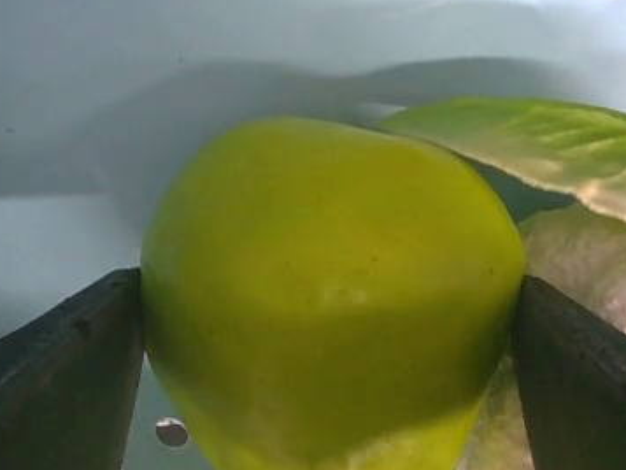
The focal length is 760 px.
What's the range from the camera to the surface at x=241, y=251? Round it.
The camera sees the surface at x=241, y=251 at a depth of 5 inches.
What's the range from the camera to the surface at x=393, y=53? Round it.
The camera sees the surface at x=393, y=53 at a depth of 6 inches.
What's the range from the camera to the surface at x=284, y=178? Round it.
The camera sees the surface at x=284, y=178 at a depth of 5 inches.
What's the range from the camera to the surface at x=400, y=9? Round it.
The camera sees the surface at x=400, y=9 at a depth of 6 inches.
What's the range from the camera to the surface at x=611, y=437? Round it.
The camera sees the surface at x=611, y=437 at a depth of 4 inches.
What's the range from the camera to the surface at x=239, y=288? Round it.
The camera sees the surface at x=239, y=288 at a depth of 5 inches.
What's the depth of the surface at x=432, y=178 in this frame? Round it.
The surface at x=432, y=178 has a depth from the camera of 5 inches.
